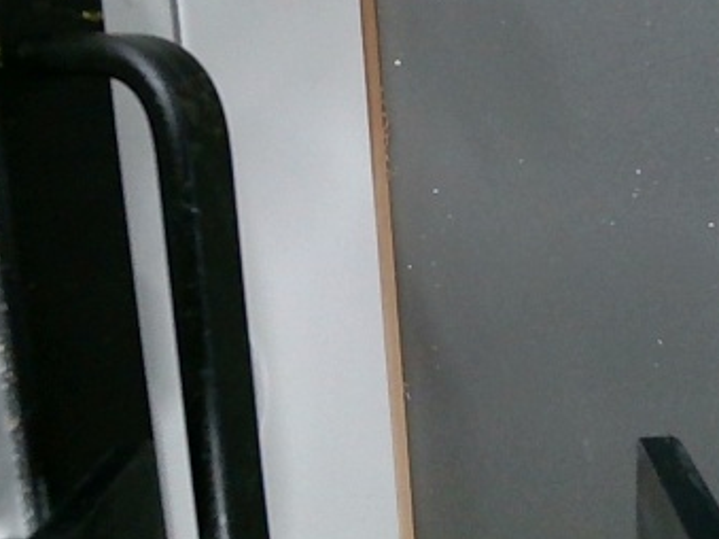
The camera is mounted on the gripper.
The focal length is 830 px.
the drawer at 266,196 offset from gripper (L/R) = Left: 1.5 inches
forward distance from the fingertips along the gripper's pointing direction to the drawer at 266,196 = 2.3 inches
TCP vertical move in camera frame for the drawer at 266,196 = Up
